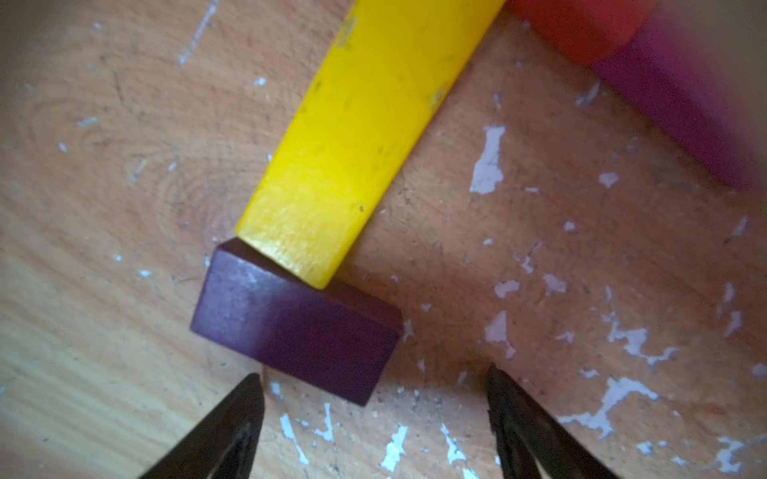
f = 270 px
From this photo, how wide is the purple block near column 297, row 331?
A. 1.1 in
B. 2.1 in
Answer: A.
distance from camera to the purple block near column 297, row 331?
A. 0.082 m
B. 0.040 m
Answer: A.
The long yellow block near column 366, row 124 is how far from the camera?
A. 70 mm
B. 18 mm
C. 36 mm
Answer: A.
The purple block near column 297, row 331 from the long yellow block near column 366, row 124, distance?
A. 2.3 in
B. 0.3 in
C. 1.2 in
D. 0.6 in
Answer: A.
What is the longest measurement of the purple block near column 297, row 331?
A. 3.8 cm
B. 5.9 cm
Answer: B.
